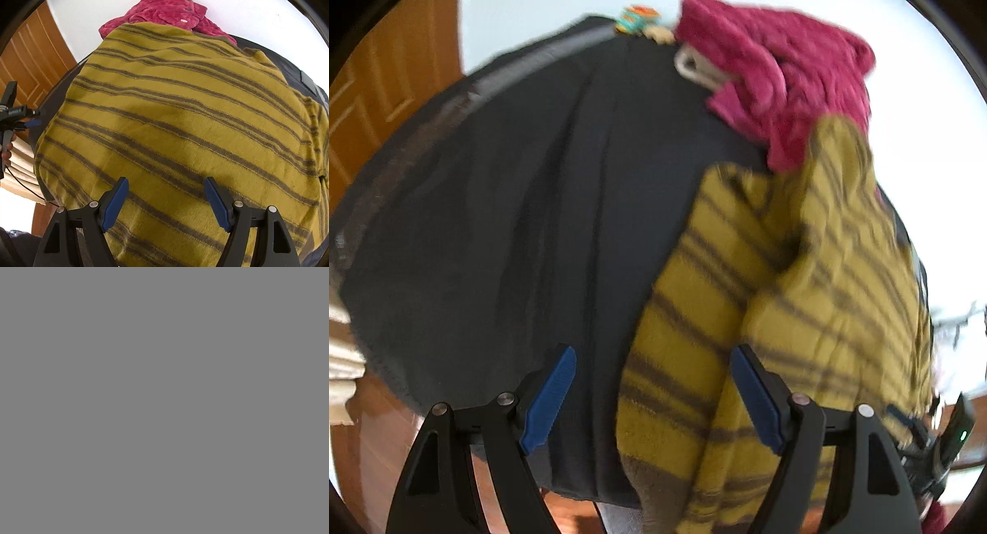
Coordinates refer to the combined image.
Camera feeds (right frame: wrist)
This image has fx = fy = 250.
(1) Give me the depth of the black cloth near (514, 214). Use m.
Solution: ~0.172 metres
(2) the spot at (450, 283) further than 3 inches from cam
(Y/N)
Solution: Y
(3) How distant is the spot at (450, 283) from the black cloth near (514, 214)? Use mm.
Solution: ~75 millimetres
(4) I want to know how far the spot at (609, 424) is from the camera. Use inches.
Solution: ~5.8 inches
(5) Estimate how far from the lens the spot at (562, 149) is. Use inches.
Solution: ~7.9 inches
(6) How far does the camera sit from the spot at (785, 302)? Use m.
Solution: ~0.192 metres
